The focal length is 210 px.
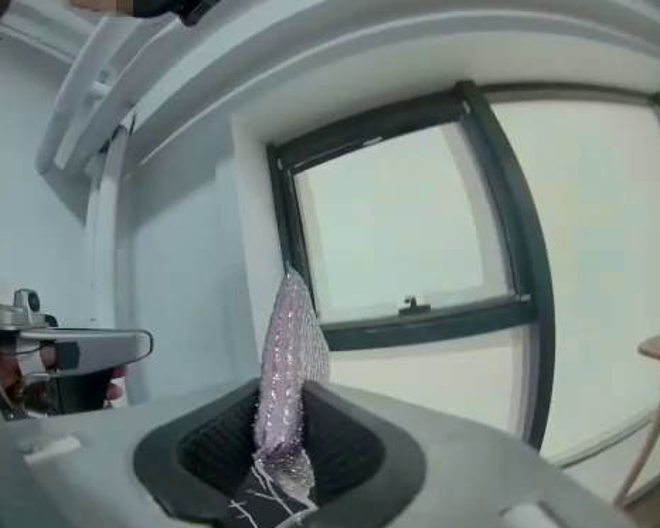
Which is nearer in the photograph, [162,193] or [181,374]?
[181,374]

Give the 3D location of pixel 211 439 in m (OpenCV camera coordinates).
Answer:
(-0.038, 0.061, 0.052)

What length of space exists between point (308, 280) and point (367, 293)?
0.247 meters

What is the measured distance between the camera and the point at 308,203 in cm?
95.3

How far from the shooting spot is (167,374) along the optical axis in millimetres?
664

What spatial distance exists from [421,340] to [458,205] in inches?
20.86

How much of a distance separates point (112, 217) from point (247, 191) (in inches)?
25.54

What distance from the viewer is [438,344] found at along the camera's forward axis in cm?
76.9

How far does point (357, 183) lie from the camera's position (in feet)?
2.957

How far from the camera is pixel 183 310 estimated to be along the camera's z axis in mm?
661

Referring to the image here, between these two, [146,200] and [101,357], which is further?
[146,200]

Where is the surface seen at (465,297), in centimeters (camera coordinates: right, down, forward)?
(52.3, 12.4, 78.0)

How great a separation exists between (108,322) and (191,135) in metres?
0.878

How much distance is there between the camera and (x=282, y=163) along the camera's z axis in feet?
2.999

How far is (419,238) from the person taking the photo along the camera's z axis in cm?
83.5

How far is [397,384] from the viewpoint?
0.790m

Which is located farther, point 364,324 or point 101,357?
point 364,324
